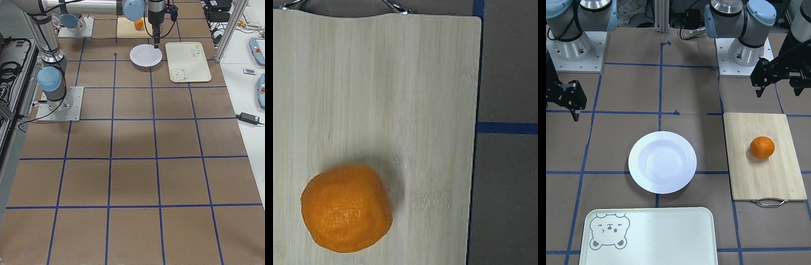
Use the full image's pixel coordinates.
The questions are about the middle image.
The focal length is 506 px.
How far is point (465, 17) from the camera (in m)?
0.44
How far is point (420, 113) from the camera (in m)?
0.46
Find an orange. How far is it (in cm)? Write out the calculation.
Location: (347, 207)
Endpoints: (307, 228), (386, 188)
Size in pixels = sqrt((386 - 307)**2 + (228 - 188)**2) = 89 px
Actual size ~ 7.5 cm
Distance = focal length * actual size / size in pixels = 506 * 7.5 / 89 = 42.6 cm
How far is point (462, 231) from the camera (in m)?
0.47
